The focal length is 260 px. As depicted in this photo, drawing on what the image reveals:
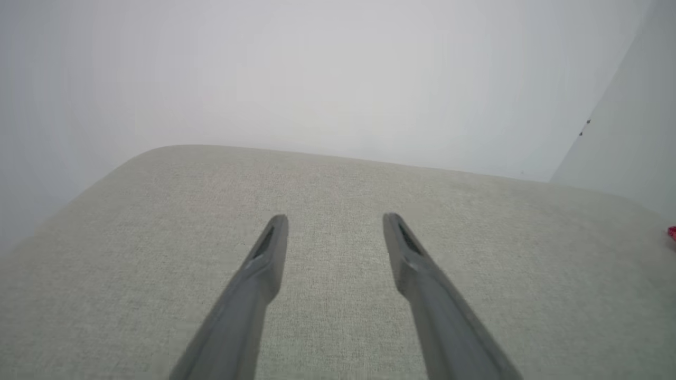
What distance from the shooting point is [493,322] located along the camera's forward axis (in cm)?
23.1

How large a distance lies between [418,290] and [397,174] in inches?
15.22

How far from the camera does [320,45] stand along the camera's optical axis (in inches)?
21.54

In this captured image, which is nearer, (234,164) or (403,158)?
(234,164)

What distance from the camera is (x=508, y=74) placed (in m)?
0.599

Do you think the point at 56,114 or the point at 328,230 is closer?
the point at 328,230

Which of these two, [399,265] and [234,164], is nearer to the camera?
[399,265]

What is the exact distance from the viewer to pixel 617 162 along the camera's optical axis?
0.748 m

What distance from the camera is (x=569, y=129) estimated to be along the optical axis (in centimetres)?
68.3

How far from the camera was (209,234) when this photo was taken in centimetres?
28.3

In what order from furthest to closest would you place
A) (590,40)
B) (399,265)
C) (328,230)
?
(590,40), (328,230), (399,265)

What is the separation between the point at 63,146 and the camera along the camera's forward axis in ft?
2.040

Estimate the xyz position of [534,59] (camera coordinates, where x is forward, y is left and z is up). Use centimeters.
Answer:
(58.3, -46.1, 28.3)

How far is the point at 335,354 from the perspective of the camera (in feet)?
0.651

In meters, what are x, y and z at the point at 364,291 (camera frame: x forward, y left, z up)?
(0.242, -0.027, -0.103)

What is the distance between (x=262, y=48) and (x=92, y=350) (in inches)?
21.51

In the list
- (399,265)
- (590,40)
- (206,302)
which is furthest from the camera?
(590,40)

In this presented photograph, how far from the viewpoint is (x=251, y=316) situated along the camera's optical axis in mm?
72

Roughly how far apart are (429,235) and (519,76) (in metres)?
0.538

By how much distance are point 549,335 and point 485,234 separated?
0.125 metres

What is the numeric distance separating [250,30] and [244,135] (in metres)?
0.233

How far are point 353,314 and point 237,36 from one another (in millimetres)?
559

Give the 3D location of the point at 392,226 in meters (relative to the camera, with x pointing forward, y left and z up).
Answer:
(0.095, -0.021, -0.016)
